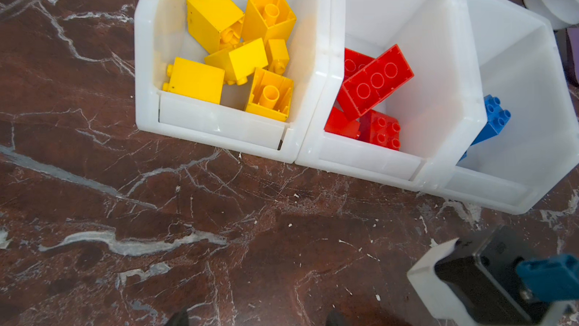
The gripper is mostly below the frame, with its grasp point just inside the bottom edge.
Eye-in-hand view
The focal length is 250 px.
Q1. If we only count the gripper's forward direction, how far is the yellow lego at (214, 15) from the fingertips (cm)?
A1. 18.2

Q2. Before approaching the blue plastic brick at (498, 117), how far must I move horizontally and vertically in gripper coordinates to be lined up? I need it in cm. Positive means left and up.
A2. -24.3, 3.4

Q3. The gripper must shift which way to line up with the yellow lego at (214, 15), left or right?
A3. left

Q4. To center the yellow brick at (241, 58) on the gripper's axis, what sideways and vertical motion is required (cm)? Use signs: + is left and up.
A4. 1.0, 8.3

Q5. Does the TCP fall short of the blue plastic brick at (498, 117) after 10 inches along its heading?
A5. no

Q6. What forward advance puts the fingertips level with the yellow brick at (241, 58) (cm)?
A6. 14.4

